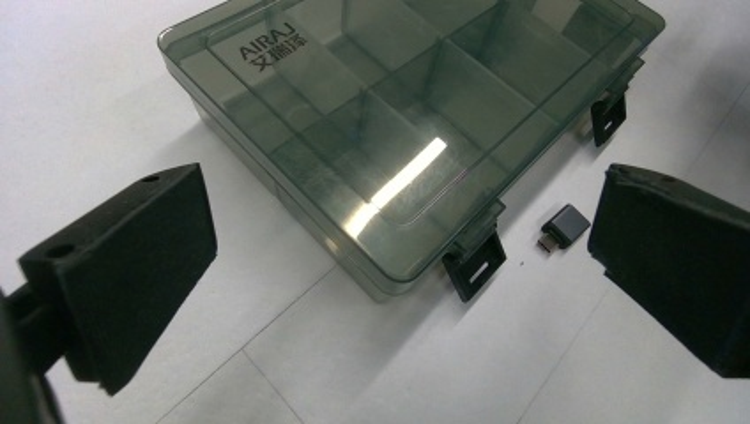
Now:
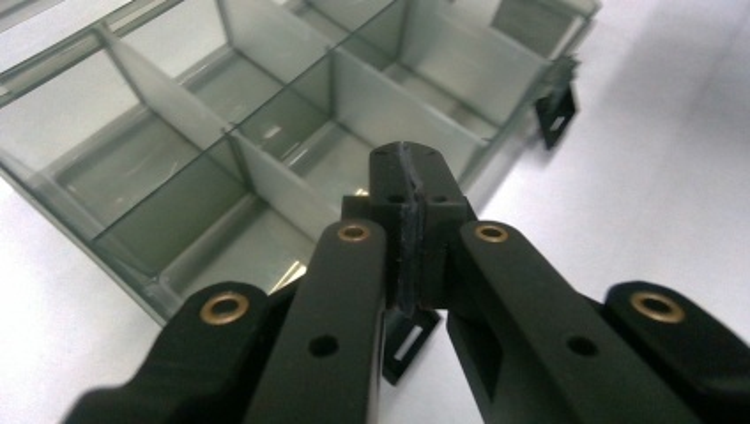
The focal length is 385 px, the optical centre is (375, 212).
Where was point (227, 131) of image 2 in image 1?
[364, 89]
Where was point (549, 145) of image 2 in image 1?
[599, 143]
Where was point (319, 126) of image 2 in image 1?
[413, 104]
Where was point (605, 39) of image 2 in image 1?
[654, 62]
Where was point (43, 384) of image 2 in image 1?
hidden
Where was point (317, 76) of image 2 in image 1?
[423, 62]
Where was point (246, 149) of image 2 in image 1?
[376, 105]
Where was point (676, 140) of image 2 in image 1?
[709, 152]
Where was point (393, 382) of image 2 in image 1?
[465, 301]
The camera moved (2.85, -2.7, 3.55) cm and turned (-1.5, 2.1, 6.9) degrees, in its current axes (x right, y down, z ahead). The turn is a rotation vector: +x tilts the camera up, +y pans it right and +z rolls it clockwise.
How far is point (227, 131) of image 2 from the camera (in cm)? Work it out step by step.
Same point in image 1: (364, 89)
Lens distortion: small
Corrected for the turn = (364, 89) rotated by (1.5, -2.1, -6.9) degrees = (334, 81)
Parallax in x = 334 - 227 = 107 px
Pixels from centre = 334 - 375 = -41 px
Depth = (focal length * move right - pixels from centre * move ahead) / parallax = (385 * 2.85 - (-41) * 3.55) / 107 = (1097.25 - (-145.55)) / 107 = 1242.8 / 107 = 11.6 cm
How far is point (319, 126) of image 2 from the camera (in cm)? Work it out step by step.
Same point in image 1: (413, 104)
Lens distortion: small
Corrected for the turn = (413, 104) rotated by (1.5, -2.1, -6.9) degrees = (385, 90)
Parallax in x = 385 - 319 = 66 px
Pixels from centre = 385 - 375 = 10 px
Depth = (focal length * move right - pixels from centre * move ahead) / parallax = (385 * 2.85 - 10 * 3.55) / 66 = (1097.25 - 35.5) / 66 = 1061.75 / 66 = 16.1 cm
